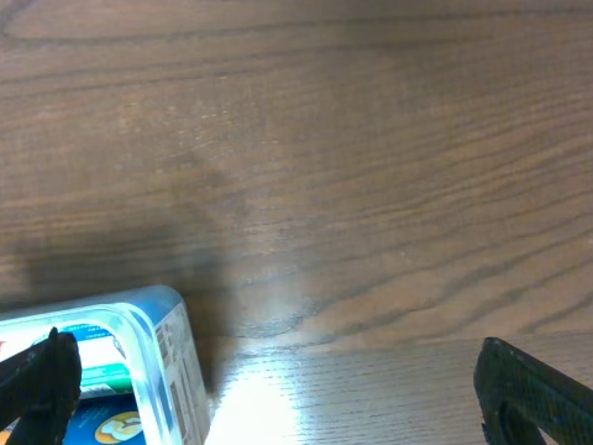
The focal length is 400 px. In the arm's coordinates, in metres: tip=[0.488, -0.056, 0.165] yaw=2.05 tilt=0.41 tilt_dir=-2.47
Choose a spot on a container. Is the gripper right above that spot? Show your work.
Container: at (127, 325)
Going straight down, the gripper lands at: (299, 267)
Offset right in the picture ≈ -0.076 m
Offset up in the picture ≈ -0.017 m
Picture right, in the arm's axes = (cos(yaw), sin(yaw)) = (cos(2.05), sin(2.05)) = (-0.461, 0.887)
Picture up, in the arm's axes = (-sin(yaw), cos(yaw)) = (-0.887, -0.461)
Move = offset right * picture right + offset up * picture up = -0.076 * (-0.461, 0.887) + (-0.017) * (-0.887, -0.461) = (0.050, -0.060) m
New position = tip + move = (0.488, -0.056) + (0.050, -0.060) = (0.538, -0.116) m
Length of the move = sqrt(0.050^2 + (-0.060)^2) = 0.078 m
Lined up (within 0.02 m)? 0.078 >= 0.02, so no
